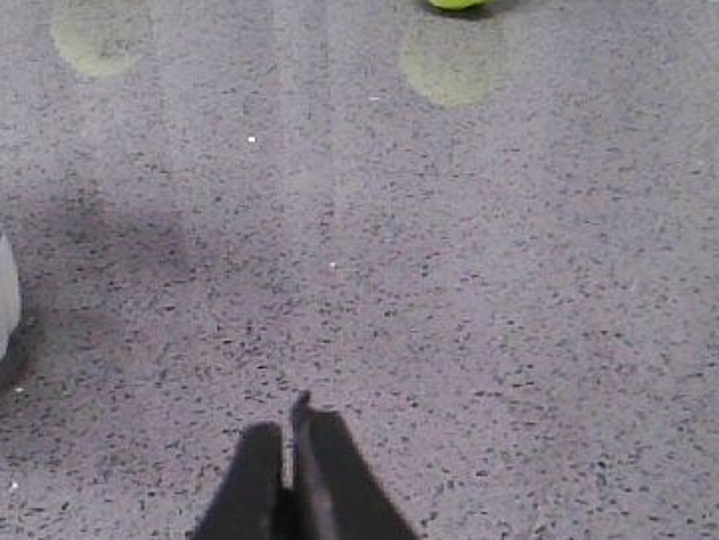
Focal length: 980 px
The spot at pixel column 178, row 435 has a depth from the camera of 0.32 meters.
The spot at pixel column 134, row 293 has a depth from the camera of 0.38 meters.
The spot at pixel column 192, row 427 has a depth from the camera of 0.32 meters.
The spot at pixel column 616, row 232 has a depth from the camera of 0.42 meters.
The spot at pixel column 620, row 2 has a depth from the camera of 0.61 meters.
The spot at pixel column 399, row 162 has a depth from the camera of 0.46 meters.
